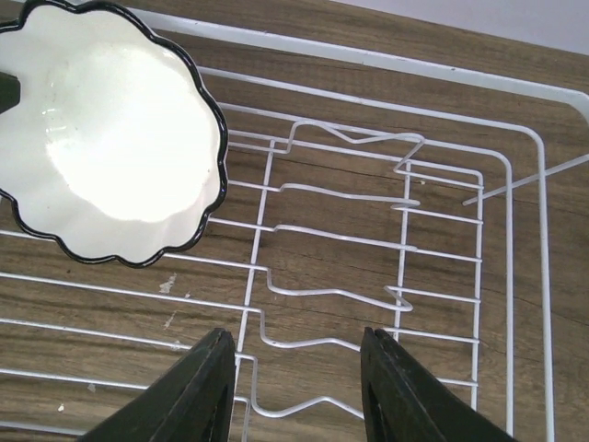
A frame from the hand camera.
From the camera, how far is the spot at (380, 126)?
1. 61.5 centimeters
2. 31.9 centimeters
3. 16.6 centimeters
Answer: 2
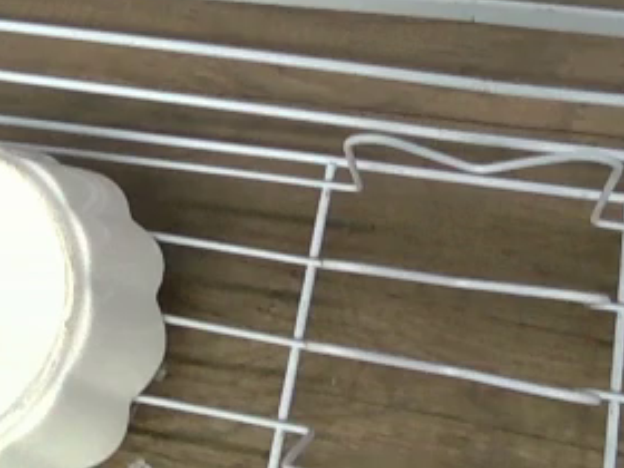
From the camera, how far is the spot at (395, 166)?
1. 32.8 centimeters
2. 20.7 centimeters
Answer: 1
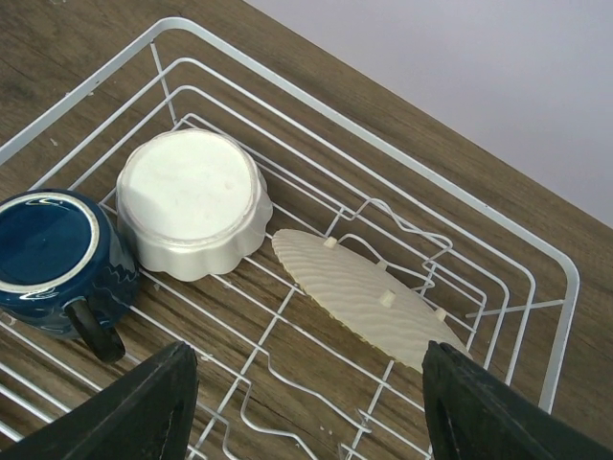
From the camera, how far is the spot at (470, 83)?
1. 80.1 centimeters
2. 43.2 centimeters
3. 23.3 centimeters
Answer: 2
